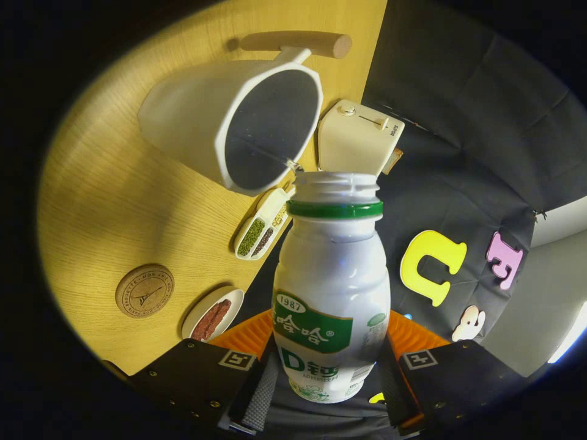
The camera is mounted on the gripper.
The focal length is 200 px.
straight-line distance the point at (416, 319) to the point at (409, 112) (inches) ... 48
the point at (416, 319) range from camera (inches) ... 26
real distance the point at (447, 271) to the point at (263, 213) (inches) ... 34
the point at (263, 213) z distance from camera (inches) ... 17
